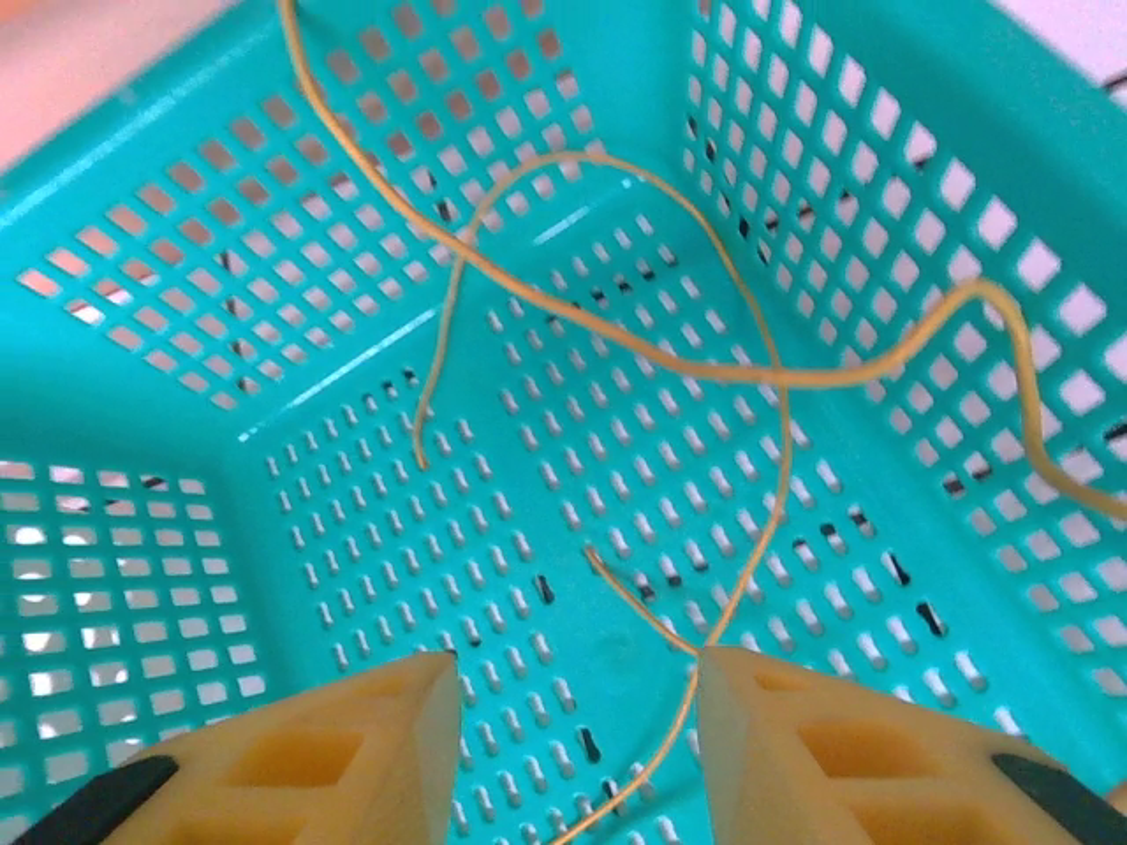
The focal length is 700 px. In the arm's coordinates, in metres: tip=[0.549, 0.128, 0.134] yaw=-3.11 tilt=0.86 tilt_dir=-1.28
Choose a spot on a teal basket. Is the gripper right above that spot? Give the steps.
Teal basket: pixel (229, 541)
Spot straight below the gripper: (694, 685)
Gap right in the picture ≈ -0.160 m
Gap up in the picture ≈ 0.050 m
Picture right, in the arm's axes = (cos(yaw), sin(yaw)) = (cos(-3.11), sin(-3.11)) = (-1.000, -0.032)
Picture up, in the arm's axes = (-sin(yaw), cos(yaw)) = (0.032, -1.000)
Move = gap right × picture right + gap up × picture up = -0.160 × (-1.000, -0.032) + 0.050 × (0.032, -1.000) = (0.162, -0.045) m
New position = tip + move = (0.549, 0.128) + (0.162, -0.045) = (0.711, 0.083) m
Distance to move = √(0.162² + (-0.045)²) = 0.168 m
Lined up (within 0.02 m)? 0.168 ≥ 0.02, so no
